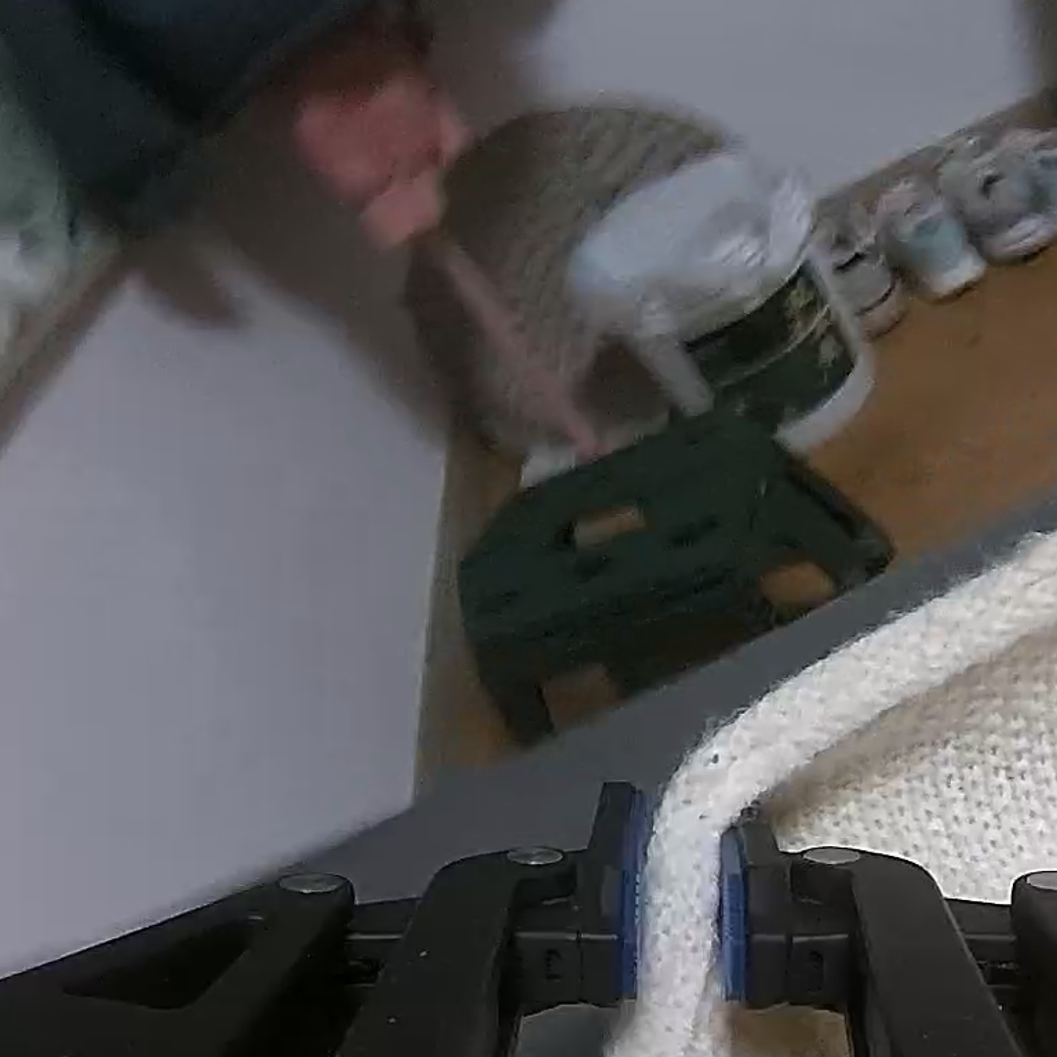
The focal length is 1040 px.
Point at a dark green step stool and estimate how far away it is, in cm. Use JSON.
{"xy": [696, 583], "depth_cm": 67.6}
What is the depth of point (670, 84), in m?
1.204
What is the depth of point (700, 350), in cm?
99.8
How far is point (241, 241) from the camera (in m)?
1.125
